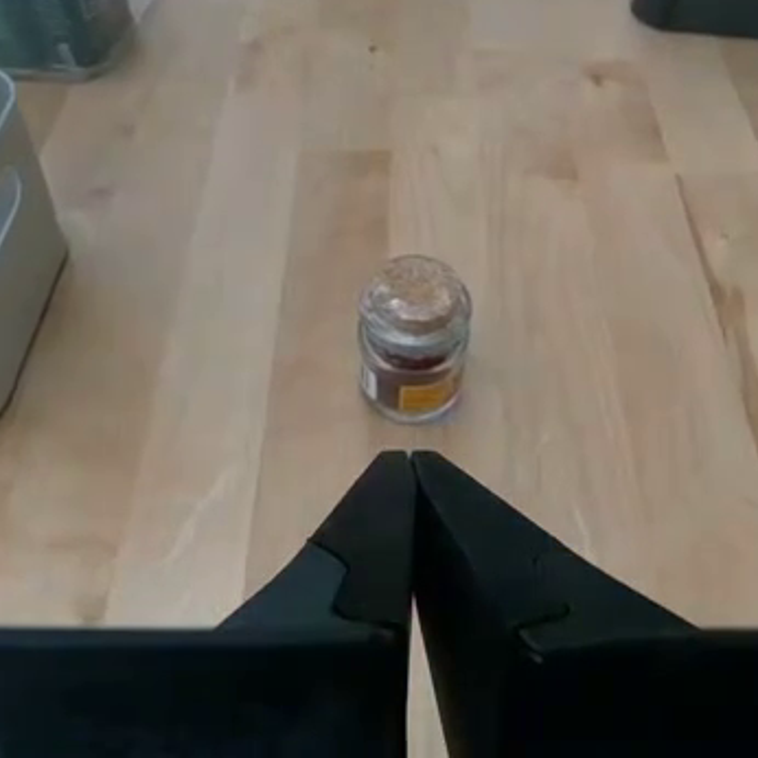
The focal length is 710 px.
How wide do my fingers need to spread to hold the round jar at (x=412, y=307) in centimetres? Reply in plain English.

Close to 3.7 cm.

What's the z-distance of the round jar at (x=412, y=307) from the camera in centimetres? Reply in plain English.

The depth is 23.5 cm.

